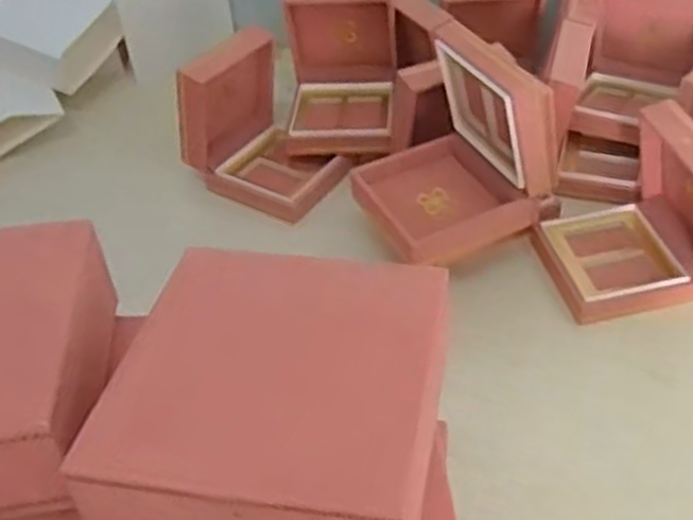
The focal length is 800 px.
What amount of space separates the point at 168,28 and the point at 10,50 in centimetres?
13.9

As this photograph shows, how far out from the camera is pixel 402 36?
0.680m

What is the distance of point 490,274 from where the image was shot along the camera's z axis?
54.4 cm

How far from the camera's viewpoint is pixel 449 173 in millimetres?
554

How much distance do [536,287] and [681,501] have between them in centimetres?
16.6

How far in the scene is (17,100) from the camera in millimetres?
750

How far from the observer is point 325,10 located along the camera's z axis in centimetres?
64.9

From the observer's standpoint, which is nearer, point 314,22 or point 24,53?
point 314,22

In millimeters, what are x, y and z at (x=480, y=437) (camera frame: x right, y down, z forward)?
(77, 100, 455)

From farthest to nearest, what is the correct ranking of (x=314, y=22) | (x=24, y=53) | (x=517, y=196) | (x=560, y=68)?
(x=24, y=53) > (x=314, y=22) > (x=560, y=68) > (x=517, y=196)

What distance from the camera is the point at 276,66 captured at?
679 mm

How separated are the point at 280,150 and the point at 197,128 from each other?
0.264 feet

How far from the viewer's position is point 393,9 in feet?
2.104

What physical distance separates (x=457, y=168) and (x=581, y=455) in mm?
210

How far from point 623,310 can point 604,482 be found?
5.03 inches

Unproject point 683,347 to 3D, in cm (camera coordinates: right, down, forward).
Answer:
(22.2, 5.7, 51.3)

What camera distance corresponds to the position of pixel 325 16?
2.154 feet

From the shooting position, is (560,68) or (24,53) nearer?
(560,68)

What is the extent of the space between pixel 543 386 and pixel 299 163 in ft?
0.946

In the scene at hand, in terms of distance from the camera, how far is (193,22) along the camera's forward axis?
0.770 metres

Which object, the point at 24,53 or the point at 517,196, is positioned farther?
the point at 24,53

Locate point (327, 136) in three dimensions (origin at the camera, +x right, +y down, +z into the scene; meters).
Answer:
(-0.014, -0.100, 0.644)

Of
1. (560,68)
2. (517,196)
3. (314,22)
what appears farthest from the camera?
(314,22)
